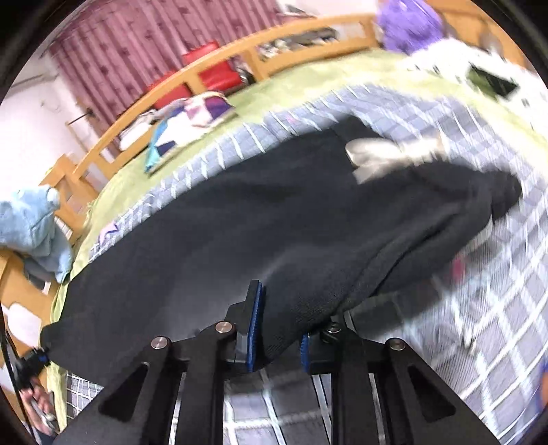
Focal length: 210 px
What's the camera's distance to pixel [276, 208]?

0.224 m

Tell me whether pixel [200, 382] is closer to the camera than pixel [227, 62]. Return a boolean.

true

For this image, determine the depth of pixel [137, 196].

0.549 m

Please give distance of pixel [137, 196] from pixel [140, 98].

1.865 m

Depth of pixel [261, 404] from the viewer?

0.135 m

